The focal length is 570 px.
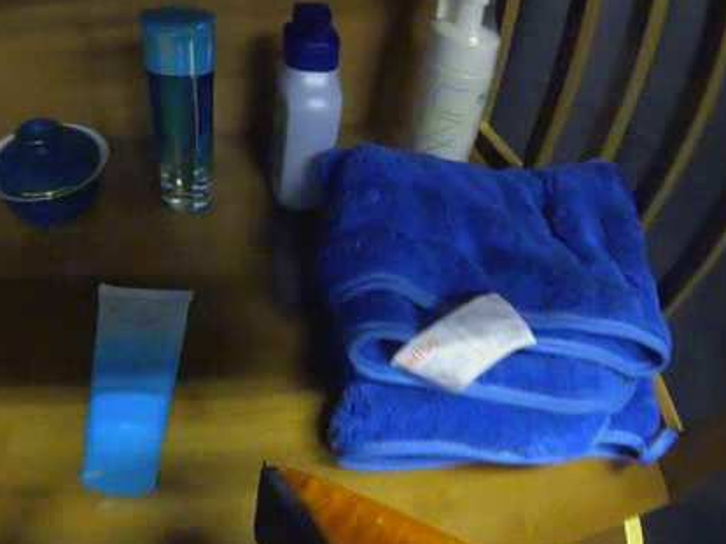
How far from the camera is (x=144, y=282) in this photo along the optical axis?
0.307 meters

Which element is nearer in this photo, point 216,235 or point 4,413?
point 4,413

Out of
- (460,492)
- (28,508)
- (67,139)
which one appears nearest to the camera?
(28,508)

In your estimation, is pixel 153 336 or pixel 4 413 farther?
pixel 153 336

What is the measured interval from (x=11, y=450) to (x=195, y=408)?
9.2cm

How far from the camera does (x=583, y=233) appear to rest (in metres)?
0.285

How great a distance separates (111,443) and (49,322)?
103 mm

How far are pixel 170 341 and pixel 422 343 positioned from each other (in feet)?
0.443

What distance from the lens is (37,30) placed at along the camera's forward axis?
0.310 meters

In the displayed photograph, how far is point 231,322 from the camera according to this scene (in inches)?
11.86

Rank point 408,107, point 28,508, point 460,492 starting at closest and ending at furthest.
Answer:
point 28,508 < point 460,492 < point 408,107

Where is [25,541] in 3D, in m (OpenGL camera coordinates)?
(-0.131, -0.139, -0.191)

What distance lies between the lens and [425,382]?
229 millimetres

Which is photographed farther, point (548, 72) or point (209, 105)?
point (548, 72)

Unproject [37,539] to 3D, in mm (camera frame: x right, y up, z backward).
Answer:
(-127, -138, -194)

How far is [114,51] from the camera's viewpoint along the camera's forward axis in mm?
342

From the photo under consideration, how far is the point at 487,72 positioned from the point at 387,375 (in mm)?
215

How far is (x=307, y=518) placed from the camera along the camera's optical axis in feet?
0.400

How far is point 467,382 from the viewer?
0.213m

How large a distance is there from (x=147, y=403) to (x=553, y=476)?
8.28 inches

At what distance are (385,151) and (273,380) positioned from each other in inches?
5.67

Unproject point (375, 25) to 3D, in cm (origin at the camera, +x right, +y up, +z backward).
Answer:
(2.4, 19.7, -38.1)

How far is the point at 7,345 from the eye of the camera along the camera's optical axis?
257 millimetres
